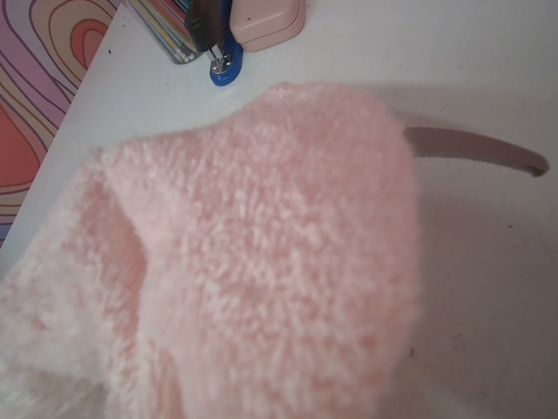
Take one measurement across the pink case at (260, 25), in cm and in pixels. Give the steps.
Real size ≈ 7.0 cm
Edge pixels: (230, 25), (303, 25)
Size in pixels = 303 - 230 = 73 px
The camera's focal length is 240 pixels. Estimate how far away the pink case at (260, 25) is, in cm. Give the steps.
Distance from the camera = focal length · real size / size in pixels = 240 · 7.0 / 73 = 23.0 cm
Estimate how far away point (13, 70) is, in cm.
40.0
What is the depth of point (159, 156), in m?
0.052
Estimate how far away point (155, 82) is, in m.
0.321
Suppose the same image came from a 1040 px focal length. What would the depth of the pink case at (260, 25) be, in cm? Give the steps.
Distance from the camera = focal length · real size / size in pixels = 1040 · 7.0 / 73 = 99.7 cm
